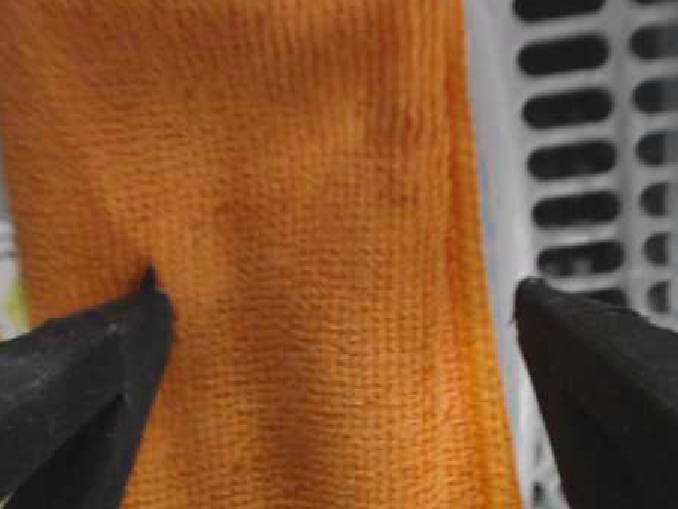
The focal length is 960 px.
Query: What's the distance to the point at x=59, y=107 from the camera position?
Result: Estimated at 159 mm.
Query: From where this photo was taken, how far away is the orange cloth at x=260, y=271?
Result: Close to 163 mm.
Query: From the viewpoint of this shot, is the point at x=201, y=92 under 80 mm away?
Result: no
